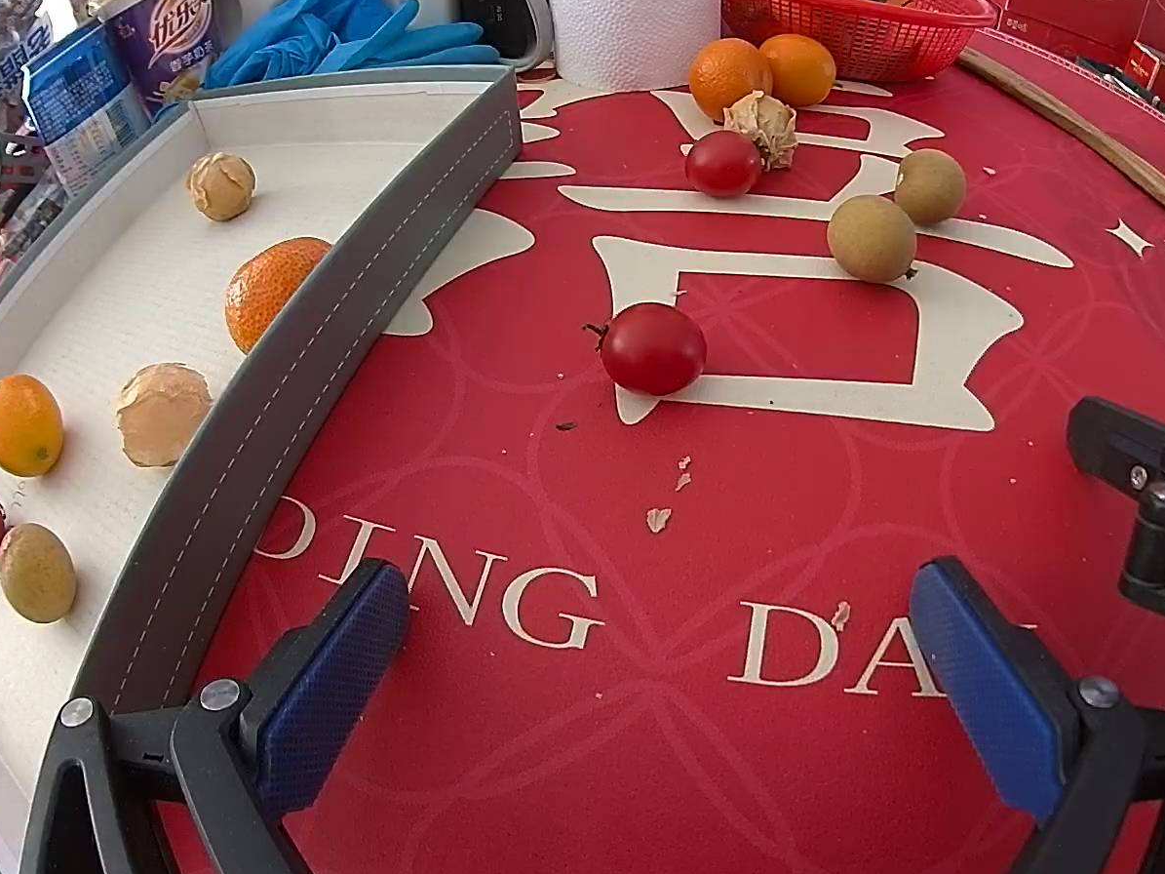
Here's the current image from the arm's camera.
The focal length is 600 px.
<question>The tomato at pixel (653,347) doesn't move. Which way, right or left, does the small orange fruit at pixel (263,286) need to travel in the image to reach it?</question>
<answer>right</answer>
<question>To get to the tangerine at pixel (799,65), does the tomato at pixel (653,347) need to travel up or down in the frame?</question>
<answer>up</answer>
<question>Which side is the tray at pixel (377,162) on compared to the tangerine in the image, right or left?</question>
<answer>left</answer>
